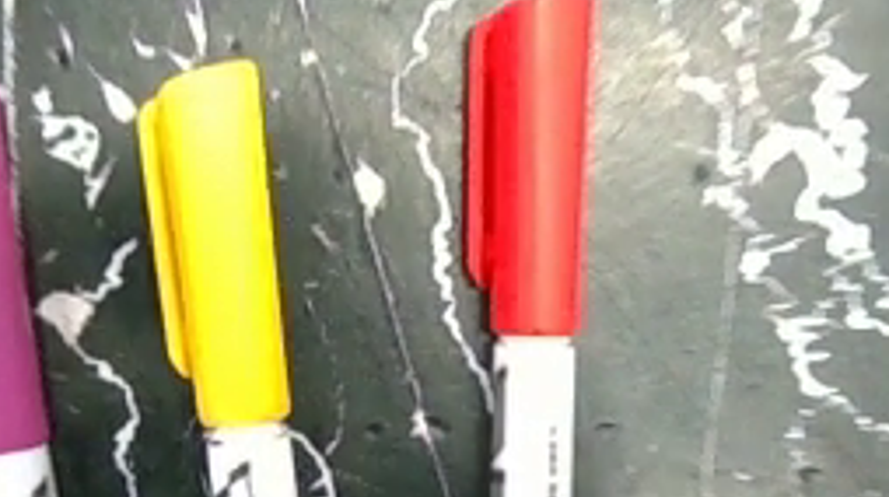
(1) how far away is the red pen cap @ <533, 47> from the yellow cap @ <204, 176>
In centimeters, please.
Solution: About 4.1 centimeters
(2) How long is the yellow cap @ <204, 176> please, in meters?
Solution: About 0.040 meters
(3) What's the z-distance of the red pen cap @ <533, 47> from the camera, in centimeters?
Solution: About 16.1 centimeters
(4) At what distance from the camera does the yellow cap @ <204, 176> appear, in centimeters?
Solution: About 15.7 centimeters
